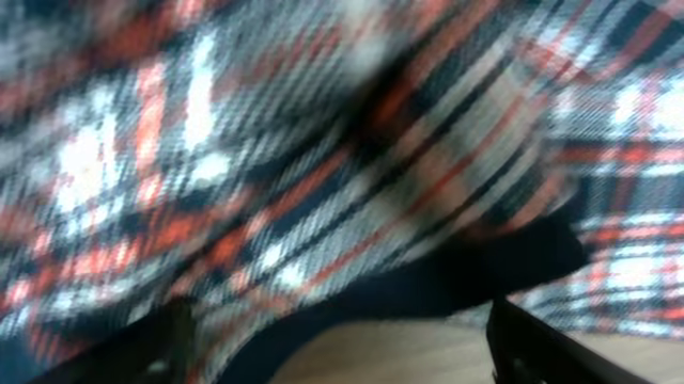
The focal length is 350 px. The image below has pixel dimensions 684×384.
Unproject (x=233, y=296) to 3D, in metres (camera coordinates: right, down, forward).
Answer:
(-0.036, 0.034, 0.115)

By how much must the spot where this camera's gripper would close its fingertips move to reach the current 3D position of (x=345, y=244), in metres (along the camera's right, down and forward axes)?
(0.002, -0.016, 0.022)

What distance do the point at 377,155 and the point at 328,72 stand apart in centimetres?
3.0

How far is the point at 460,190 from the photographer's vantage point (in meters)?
0.121

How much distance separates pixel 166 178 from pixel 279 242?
39mm

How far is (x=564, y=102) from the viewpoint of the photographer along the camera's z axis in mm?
121

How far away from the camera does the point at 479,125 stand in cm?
11.6

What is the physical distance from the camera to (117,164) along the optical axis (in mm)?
97

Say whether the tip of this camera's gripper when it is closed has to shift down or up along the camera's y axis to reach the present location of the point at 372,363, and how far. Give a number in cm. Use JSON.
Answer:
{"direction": "down", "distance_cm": 3.5}

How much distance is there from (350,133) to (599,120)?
0.094 m

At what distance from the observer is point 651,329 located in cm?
16.8

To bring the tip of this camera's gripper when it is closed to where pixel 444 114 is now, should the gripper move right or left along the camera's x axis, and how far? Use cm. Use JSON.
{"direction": "right", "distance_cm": 3.4}

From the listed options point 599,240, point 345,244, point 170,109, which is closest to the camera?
point 170,109

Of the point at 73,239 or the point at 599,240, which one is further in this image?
the point at 599,240

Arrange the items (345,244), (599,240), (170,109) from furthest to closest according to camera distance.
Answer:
1. (599,240)
2. (345,244)
3. (170,109)

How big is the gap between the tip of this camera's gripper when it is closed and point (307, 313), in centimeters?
3.1

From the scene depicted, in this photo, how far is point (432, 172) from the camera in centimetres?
11.7

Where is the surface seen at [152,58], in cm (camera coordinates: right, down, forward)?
(-5.1, -3.6, 9.2)

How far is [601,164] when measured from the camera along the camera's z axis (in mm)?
132

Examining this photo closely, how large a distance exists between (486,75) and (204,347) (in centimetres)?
13.0

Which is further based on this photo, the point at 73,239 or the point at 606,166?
the point at 606,166

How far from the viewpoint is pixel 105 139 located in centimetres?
9.6

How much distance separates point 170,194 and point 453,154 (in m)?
0.090

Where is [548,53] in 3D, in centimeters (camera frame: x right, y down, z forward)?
(6.8, -4.6, 11.4)

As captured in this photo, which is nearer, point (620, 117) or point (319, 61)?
point (319, 61)

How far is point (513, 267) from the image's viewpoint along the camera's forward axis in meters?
0.135

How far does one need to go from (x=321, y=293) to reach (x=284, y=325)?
0.018m
